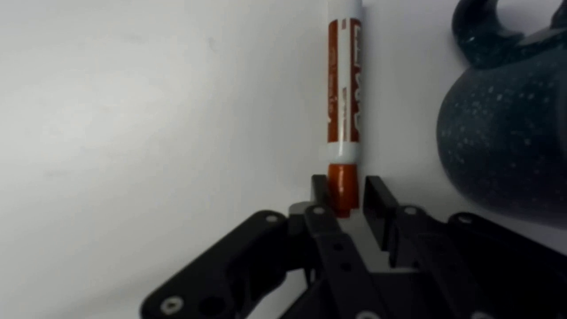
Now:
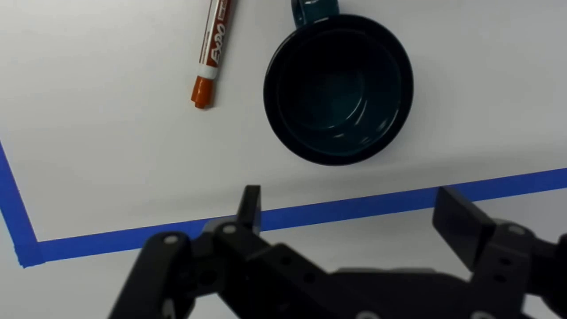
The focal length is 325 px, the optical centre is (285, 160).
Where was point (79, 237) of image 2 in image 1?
out of view
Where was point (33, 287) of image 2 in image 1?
out of view
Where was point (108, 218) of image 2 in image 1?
out of view
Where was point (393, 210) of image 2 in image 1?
out of view
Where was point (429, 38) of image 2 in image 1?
out of view
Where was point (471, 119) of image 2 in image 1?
out of view
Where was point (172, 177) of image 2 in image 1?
out of view
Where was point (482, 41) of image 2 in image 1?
out of view
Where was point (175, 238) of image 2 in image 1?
on the gripper
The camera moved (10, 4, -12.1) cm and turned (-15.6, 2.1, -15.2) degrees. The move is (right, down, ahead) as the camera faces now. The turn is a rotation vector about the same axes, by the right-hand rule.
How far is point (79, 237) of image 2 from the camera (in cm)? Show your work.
In image 1: out of view, so can't triangulate
Depth ≈ 34.0 cm
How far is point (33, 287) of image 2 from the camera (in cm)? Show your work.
In image 1: out of view, so can't triangulate
Depth ≈ 35.5 cm
